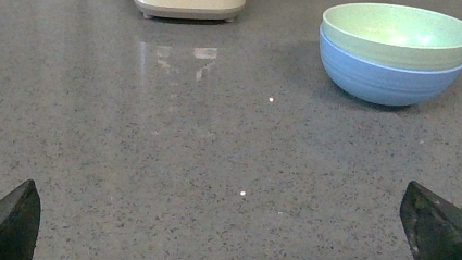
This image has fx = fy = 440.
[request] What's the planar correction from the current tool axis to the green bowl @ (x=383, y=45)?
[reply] right: 0.166 meters and down: 0.068 meters
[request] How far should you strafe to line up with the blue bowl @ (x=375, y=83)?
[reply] right: 0.169 meters
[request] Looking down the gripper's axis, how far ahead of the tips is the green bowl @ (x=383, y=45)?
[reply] 0.262 meters
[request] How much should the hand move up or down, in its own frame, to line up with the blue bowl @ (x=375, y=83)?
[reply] down: 0.105 meters
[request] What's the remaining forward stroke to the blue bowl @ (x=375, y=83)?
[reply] 0.264 meters
